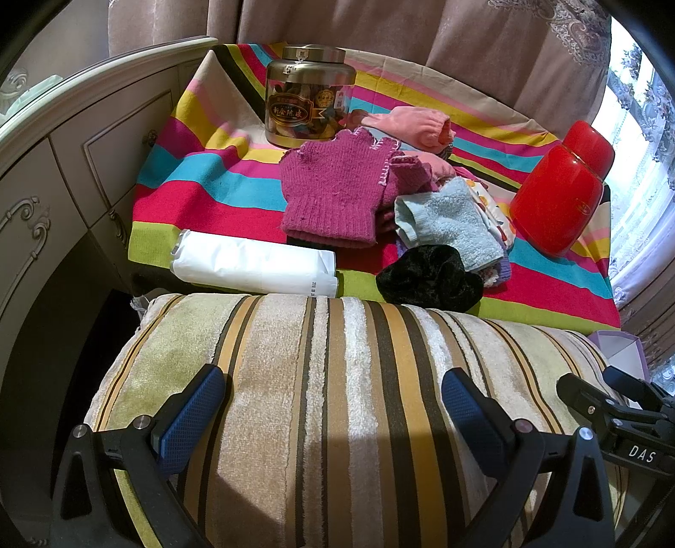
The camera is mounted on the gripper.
What's the distance from my viewpoint to point <487, 256>, in mm?
about 215 mm
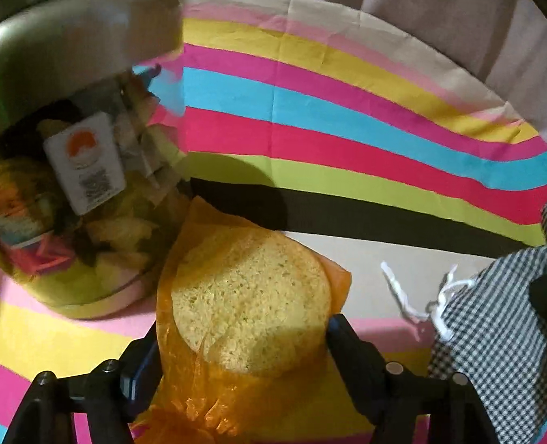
What's the distance from my viewpoint to point <387, 299>, in mm?
about 142 mm
